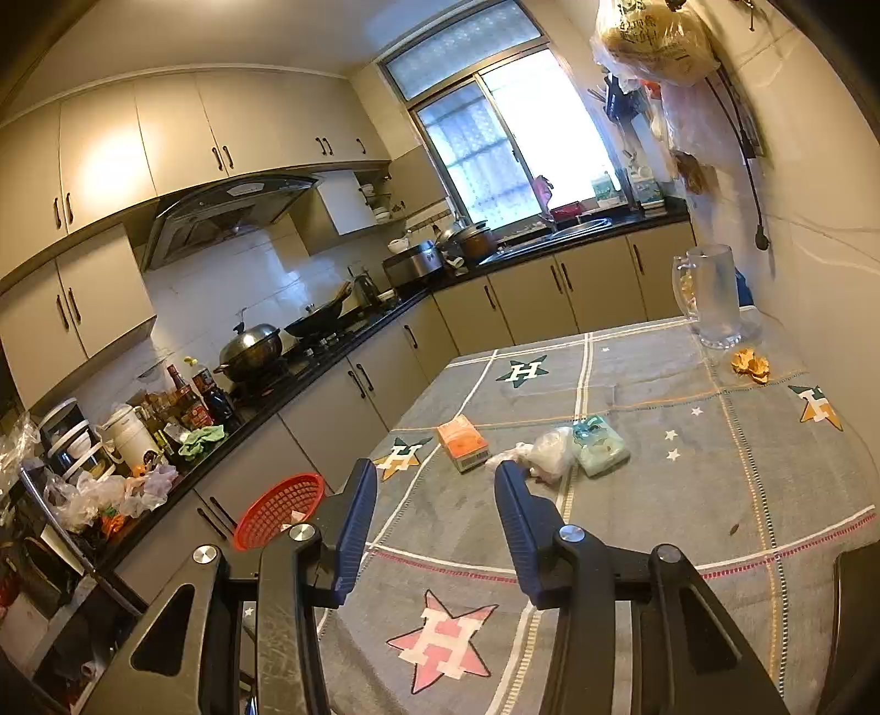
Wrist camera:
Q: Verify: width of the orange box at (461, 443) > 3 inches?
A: No
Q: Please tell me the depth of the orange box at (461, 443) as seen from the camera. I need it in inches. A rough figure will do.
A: Depth: 18 inches.
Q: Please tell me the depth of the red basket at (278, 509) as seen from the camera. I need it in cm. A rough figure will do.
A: Depth: 59 centimeters.
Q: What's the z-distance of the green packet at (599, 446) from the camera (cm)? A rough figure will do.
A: Close to 33 centimeters.
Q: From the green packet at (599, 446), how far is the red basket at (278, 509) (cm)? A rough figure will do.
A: Roughly 59 centimeters in a straight line.
